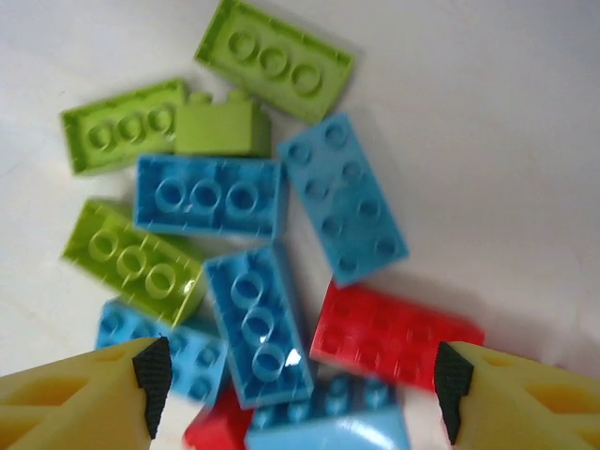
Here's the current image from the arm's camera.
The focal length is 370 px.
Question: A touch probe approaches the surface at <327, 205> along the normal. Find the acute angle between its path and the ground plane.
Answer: about 86 deg

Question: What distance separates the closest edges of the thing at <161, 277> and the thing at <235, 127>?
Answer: about 38 mm

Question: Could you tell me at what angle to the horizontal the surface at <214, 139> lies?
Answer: about 1 deg

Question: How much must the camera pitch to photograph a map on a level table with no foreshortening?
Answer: about 11 deg

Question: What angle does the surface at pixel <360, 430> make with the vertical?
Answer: about 89 deg

